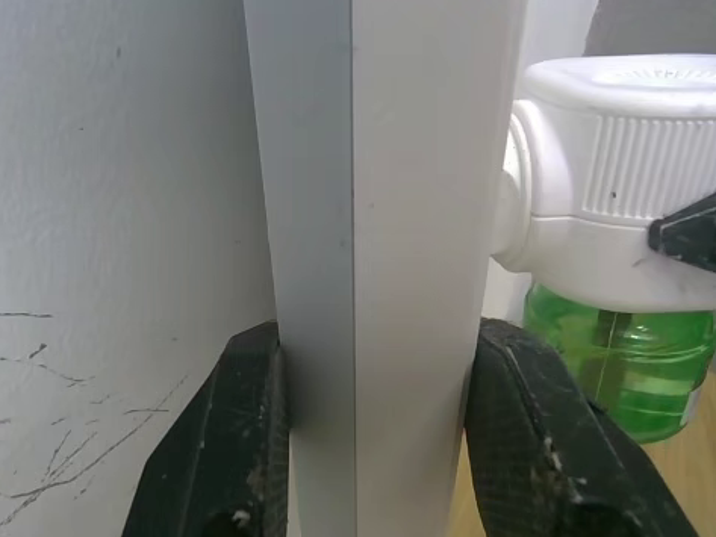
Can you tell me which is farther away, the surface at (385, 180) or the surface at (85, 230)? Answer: The surface at (85, 230), it's more distant.
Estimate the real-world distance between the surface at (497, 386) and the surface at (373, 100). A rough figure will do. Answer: roughly 4 centimetres
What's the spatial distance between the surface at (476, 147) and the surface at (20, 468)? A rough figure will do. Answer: Close to 10 centimetres.
